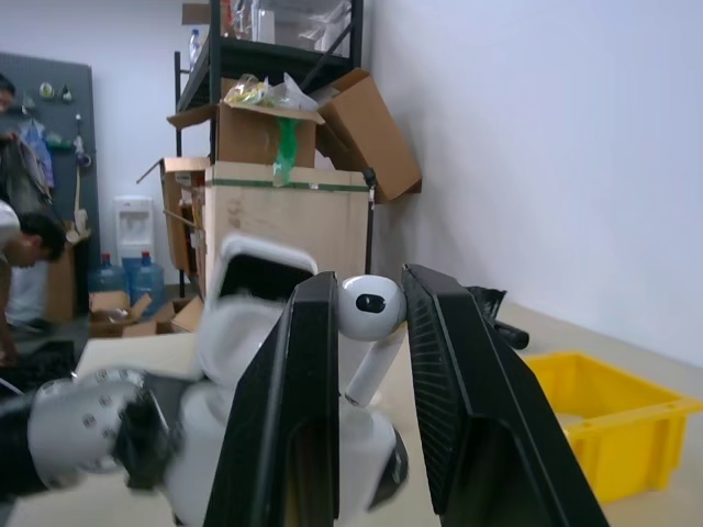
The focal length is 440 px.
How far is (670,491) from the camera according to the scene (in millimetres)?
349

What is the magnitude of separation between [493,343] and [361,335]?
0.034 metres

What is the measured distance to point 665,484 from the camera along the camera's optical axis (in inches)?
13.71

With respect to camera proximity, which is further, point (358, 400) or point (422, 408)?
point (358, 400)

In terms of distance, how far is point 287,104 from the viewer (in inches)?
39.51

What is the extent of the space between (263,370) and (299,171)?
0.995 meters

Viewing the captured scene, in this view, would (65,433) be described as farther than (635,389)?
No

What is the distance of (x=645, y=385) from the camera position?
0.406 meters

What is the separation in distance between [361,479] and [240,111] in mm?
976

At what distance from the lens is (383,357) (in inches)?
4.30

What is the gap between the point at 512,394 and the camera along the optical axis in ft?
0.203

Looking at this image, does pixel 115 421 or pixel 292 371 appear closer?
pixel 292 371

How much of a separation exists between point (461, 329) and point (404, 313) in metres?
0.028

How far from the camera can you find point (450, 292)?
0.260 ft

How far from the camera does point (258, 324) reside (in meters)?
0.165

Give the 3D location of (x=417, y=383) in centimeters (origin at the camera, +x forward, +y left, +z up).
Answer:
(8.0, -1.3, -2.2)

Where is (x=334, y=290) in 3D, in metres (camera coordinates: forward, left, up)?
(0.087, 0.002, -0.005)

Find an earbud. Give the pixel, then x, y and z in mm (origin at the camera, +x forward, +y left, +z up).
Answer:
(368,313), at (96, -5, -11)
